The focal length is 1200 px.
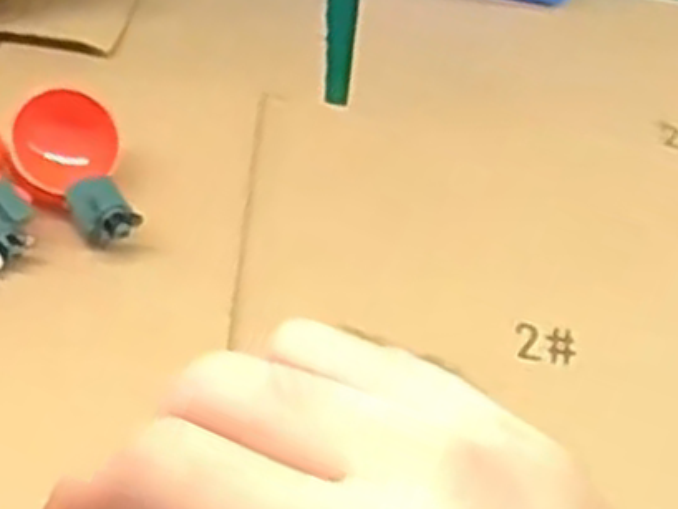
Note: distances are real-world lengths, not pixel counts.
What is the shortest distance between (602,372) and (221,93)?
29.8 cm

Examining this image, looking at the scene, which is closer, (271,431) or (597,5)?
(271,431)

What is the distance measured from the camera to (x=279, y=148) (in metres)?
0.734

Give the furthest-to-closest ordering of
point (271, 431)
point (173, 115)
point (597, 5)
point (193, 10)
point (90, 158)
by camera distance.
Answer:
point (597, 5) → point (193, 10) → point (173, 115) → point (90, 158) → point (271, 431)

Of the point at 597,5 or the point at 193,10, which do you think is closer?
the point at 193,10

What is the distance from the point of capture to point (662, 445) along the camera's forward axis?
621mm

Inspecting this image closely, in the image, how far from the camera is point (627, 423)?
62.7 cm

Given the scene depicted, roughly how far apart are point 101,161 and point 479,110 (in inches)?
11.10

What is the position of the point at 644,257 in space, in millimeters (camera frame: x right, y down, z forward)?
(182, 2, 736)

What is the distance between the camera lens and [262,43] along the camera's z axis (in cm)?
83.7

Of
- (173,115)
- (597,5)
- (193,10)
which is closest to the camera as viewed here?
(173,115)

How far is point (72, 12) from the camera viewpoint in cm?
81.4

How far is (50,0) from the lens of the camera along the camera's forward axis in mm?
817

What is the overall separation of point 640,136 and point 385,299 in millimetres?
274

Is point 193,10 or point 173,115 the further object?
point 193,10

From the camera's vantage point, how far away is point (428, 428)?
20.1 cm

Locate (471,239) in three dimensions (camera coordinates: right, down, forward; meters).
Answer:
(0.077, -0.009, 0.710)

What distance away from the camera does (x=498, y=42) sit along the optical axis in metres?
0.892

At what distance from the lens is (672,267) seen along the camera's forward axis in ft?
2.406

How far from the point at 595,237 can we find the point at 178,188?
25.7cm

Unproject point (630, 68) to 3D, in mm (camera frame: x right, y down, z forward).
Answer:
(211, -136, 890)

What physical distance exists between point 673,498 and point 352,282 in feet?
0.640

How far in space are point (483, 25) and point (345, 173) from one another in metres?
0.232
